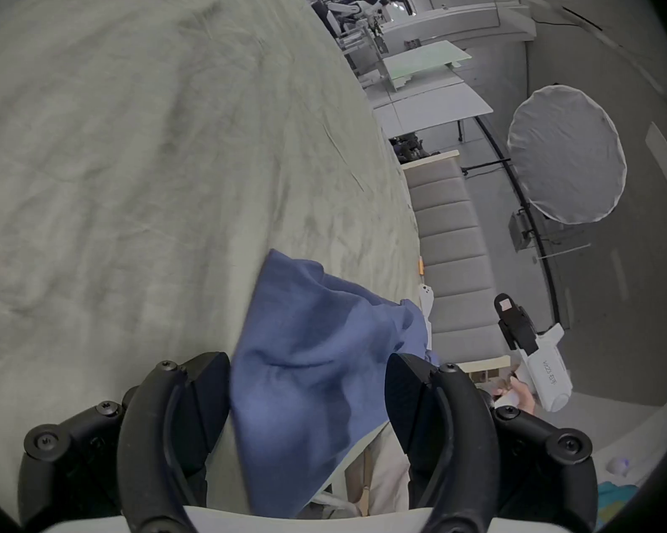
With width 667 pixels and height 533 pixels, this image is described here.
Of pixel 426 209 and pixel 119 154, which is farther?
pixel 426 209

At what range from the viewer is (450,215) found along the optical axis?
3.778 ft

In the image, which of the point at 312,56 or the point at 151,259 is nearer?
the point at 151,259

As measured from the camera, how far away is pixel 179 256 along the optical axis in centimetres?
8.7

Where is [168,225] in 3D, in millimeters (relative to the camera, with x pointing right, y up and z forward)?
(-68, 16, 83)

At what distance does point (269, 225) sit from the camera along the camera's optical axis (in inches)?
5.80

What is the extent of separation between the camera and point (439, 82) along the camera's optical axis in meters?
2.74

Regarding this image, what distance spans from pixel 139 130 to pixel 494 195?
8.61 metres

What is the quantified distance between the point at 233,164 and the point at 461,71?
8003 millimetres

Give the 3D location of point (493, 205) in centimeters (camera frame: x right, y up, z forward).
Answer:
(512.8, 181.7, 638.5)

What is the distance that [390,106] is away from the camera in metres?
2.99

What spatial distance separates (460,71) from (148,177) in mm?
8040

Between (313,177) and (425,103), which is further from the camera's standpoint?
(425,103)

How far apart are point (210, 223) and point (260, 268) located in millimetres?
41

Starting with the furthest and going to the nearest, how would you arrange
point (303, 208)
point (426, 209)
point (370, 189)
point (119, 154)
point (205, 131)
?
point (426, 209) > point (370, 189) > point (303, 208) > point (205, 131) > point (119, 154)

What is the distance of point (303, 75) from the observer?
241mm

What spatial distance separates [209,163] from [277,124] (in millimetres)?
91

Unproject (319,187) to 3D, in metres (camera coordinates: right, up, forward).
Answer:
(-0.012, 0.076, 0.222)

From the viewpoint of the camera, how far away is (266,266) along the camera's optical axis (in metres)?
0.14

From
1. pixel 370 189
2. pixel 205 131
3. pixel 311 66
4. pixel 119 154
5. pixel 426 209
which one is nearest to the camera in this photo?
pixel 119 154

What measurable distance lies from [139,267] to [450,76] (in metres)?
4.42

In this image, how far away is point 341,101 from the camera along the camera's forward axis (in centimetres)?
39.3

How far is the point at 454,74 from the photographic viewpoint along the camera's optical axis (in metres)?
2.68
